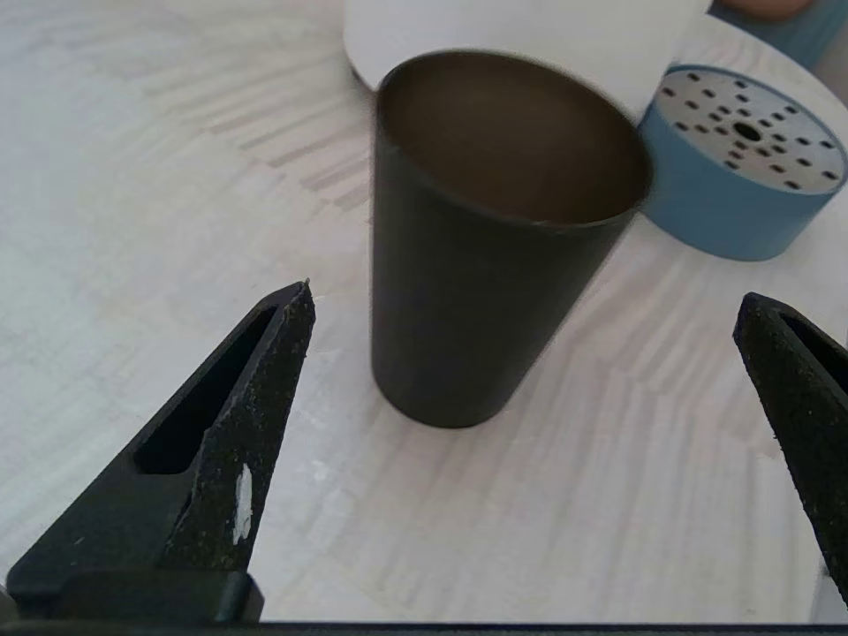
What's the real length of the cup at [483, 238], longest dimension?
12.6 cm

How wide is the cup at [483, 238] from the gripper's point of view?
7.6 cm

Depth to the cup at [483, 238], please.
15.2 cm

